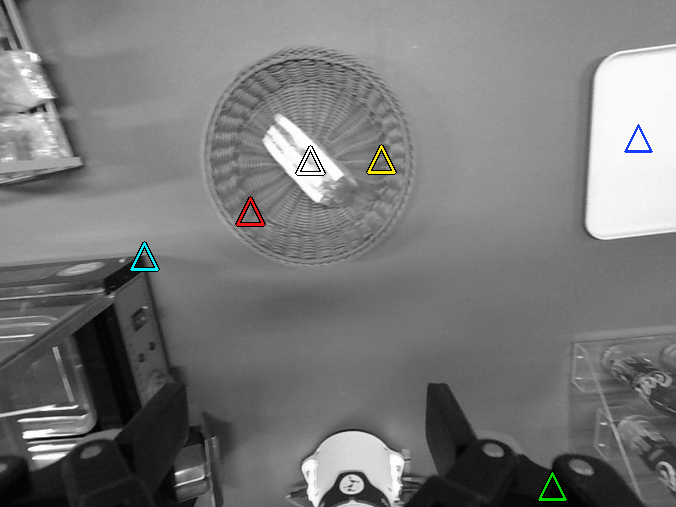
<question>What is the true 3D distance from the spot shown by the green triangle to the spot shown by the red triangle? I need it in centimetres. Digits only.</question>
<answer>56.2</answer>
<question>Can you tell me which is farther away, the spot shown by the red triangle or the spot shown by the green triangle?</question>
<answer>spot shown by the red triangle</answer>
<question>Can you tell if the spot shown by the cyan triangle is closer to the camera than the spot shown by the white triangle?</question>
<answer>No</answer>
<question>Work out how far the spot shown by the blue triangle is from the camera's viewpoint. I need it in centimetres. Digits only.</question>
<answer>59.2</answer>
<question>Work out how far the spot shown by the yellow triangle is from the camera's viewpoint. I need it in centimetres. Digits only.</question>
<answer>59.2</answer>
